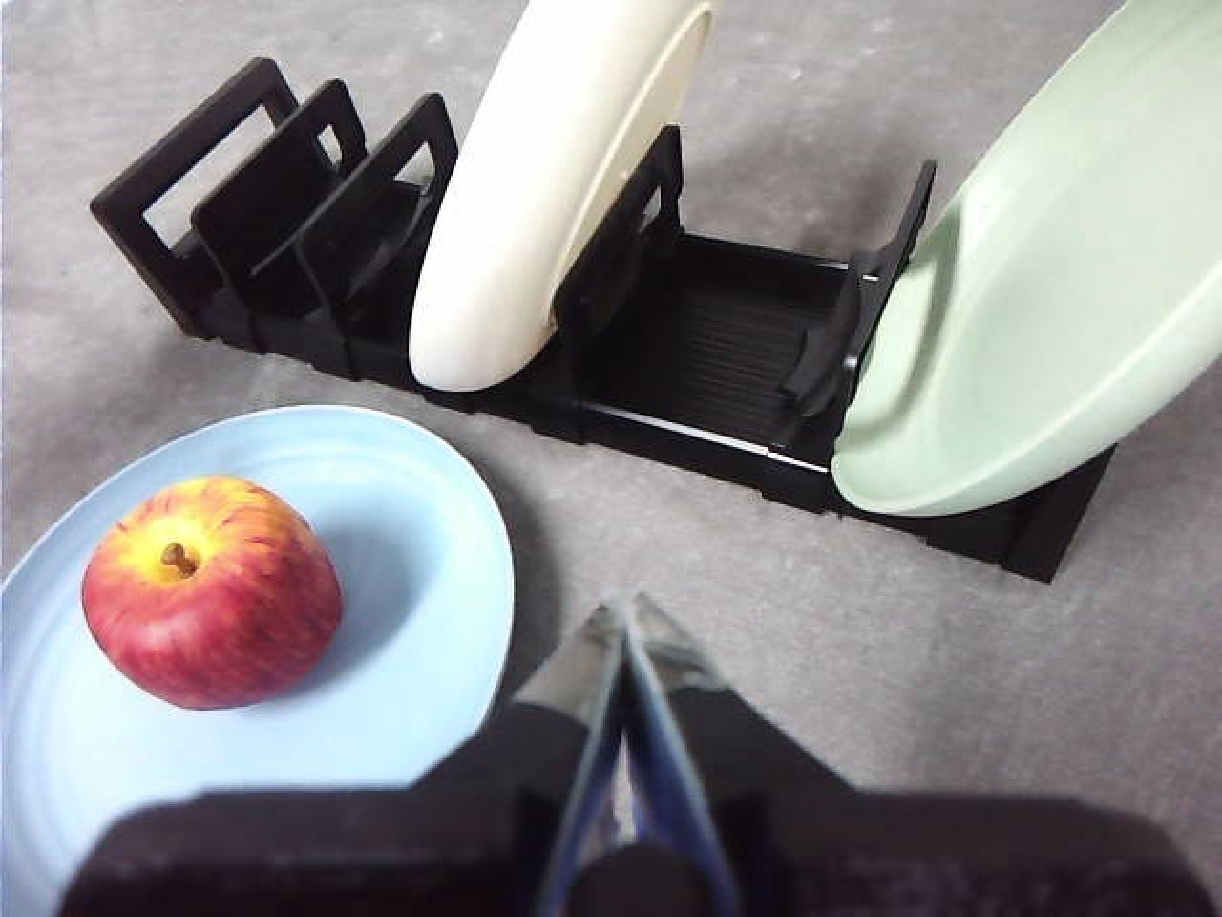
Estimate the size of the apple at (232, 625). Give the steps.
Real size ≈ 7.7 cm
Edges: (141, 501), (284, 695)
Size in pixels = √((284 − 141)² + (695 − 501)²) = 241 px
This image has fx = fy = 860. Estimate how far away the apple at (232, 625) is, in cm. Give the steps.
Depth = focal length × real size / size in pixels = 860 × 7.7 / 241 = 27.5 cm
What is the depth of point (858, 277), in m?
0.34
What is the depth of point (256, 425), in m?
0.35
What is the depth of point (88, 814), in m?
0.28
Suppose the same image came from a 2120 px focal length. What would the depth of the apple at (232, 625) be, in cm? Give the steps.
Depth = focal length × real size / size in pixels = 2120 × 7.7 / 241 = 67.7 cm
